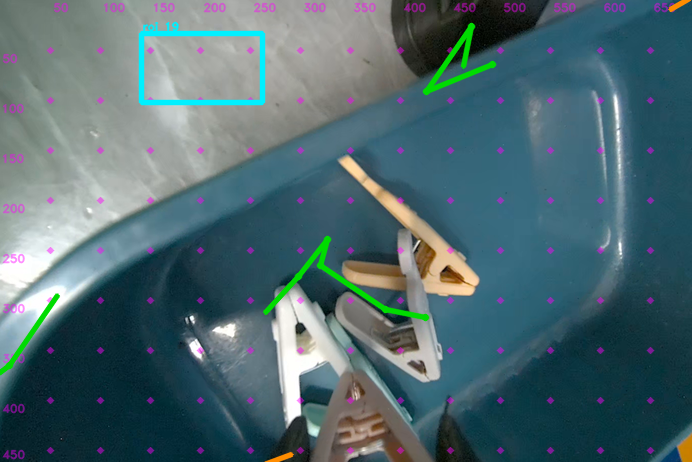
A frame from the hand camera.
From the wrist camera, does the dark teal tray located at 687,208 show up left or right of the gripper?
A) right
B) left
A
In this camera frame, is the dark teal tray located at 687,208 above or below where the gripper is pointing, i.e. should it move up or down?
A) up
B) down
A
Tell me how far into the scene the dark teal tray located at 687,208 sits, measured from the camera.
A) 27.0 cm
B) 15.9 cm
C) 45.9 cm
B
